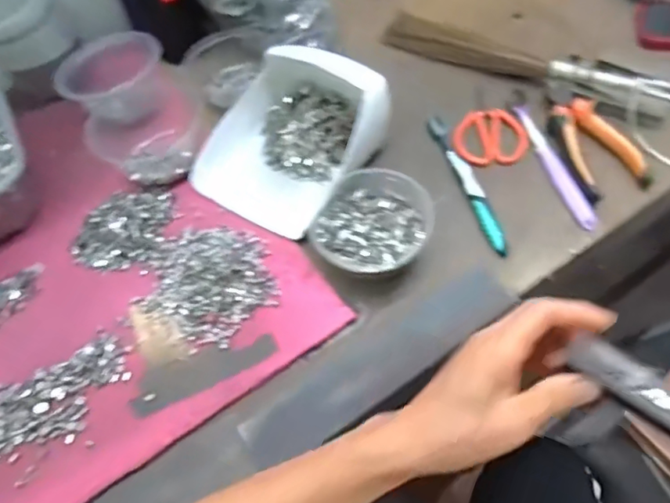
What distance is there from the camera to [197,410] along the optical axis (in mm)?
445

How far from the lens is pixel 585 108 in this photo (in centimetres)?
54.3

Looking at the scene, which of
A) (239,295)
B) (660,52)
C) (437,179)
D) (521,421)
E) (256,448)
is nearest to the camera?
(521,421)

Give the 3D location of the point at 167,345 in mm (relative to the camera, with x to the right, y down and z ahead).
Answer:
(-141, 80, 474)

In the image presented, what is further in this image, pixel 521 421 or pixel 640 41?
pixel 640 41

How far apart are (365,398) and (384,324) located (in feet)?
0.212

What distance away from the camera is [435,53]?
0.628 m

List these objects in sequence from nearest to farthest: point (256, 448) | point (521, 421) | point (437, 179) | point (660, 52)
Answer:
point (521, 421), point (256, 448), point (437, 179), point (660, 52)

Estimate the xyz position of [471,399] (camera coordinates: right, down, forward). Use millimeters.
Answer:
(79, 86, 312)

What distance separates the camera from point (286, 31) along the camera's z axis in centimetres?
63.8

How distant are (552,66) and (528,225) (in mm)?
190

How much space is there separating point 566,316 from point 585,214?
210mm

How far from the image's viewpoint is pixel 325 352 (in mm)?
464

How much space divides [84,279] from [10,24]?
0.289 metres

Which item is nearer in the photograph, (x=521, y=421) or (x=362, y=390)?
(x=521, y=421)

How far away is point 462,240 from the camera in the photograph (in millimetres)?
497

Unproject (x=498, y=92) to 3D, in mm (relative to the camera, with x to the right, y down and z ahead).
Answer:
(179, -174, 590)

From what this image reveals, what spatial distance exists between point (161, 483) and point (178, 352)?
10.0 cm

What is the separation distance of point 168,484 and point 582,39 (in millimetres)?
631

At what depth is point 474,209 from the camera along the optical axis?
1.681 feet

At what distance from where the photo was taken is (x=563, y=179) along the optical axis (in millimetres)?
519

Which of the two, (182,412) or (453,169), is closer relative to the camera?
(182,412)

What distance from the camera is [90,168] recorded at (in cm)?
58.5
